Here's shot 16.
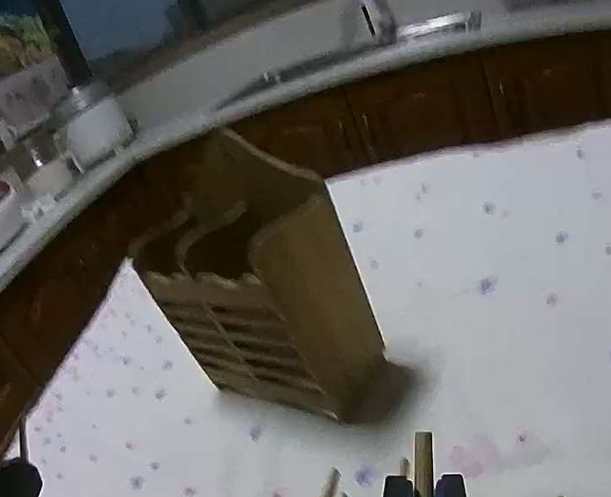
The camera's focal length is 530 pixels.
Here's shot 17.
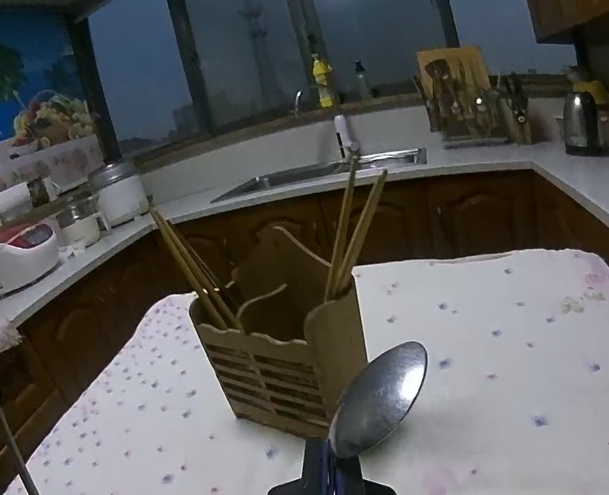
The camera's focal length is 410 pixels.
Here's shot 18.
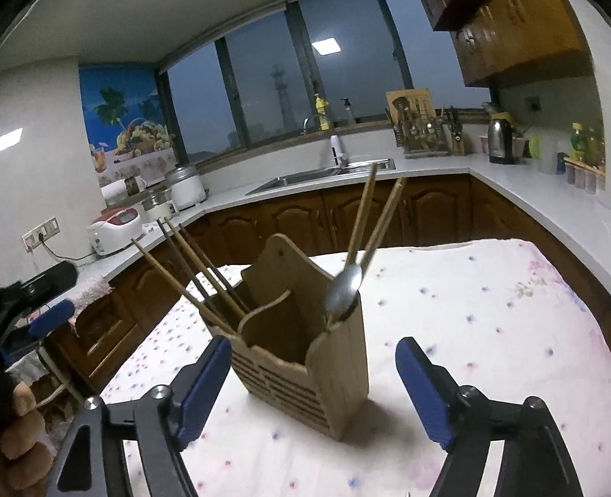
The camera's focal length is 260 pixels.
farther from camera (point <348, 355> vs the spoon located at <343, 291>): Point <348, 355>.
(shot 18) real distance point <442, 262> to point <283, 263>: 1 foot.
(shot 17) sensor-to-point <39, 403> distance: 3 feet.
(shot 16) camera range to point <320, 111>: 5 feet.
